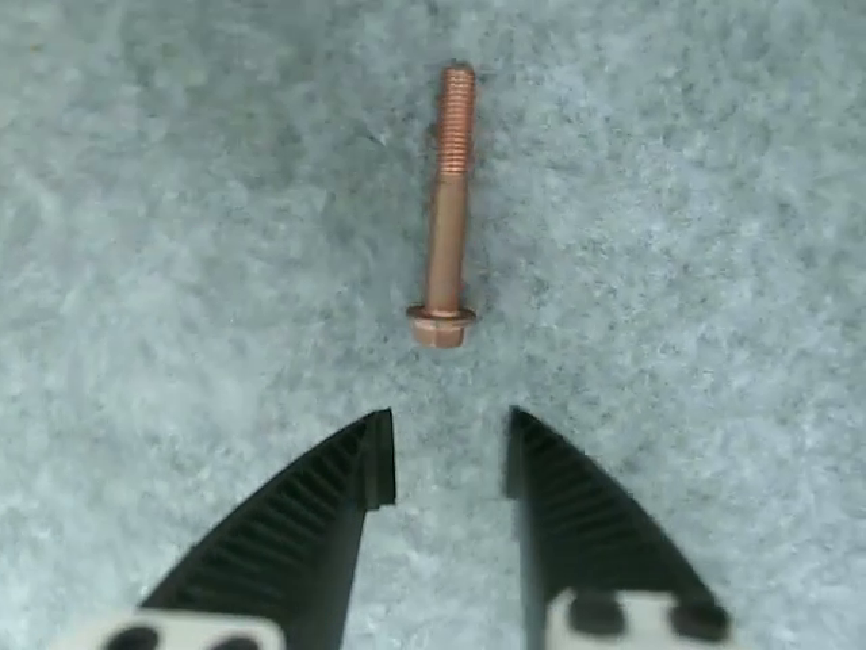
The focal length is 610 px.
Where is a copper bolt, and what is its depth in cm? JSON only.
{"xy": [445, 205], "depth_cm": 16.9}
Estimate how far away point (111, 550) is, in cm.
22.0
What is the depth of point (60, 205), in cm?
18.1
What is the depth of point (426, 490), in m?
0.206
